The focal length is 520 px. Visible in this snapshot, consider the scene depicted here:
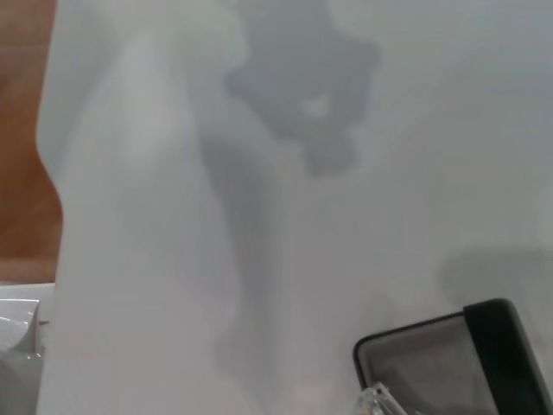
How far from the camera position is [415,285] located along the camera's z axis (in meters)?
0.30

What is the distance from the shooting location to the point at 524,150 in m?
0.32

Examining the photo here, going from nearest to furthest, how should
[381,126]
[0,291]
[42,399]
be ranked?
[42,399], [381,126], [0,291]

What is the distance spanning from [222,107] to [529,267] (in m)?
0.20

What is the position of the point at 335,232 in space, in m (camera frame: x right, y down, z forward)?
(0.031, 0.014, 0.307)

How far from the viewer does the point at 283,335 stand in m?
0.29

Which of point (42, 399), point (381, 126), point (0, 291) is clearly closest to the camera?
point (42, 399)

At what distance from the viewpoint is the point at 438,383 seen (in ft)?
0.92

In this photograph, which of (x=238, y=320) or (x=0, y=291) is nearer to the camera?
(x=238, y=320)

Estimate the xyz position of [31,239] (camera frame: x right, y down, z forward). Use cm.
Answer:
(-44.5, 5.3, 93.8)

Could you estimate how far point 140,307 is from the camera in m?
0.29

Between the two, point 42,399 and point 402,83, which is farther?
point 402,83

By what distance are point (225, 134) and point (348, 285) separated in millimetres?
119

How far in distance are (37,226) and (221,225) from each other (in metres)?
0.75

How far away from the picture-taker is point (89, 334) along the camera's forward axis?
29.0 cm

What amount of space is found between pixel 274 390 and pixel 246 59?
0.20 m

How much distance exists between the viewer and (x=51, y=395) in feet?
0.92

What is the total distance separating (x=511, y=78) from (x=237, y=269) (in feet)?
0.69

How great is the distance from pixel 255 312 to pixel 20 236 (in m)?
0.79

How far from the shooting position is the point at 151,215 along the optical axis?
30.9cm

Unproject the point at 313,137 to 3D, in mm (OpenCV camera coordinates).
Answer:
(19, -45, 324)

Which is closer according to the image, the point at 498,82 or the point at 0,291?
the point at 498,82

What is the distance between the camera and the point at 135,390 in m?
0.28
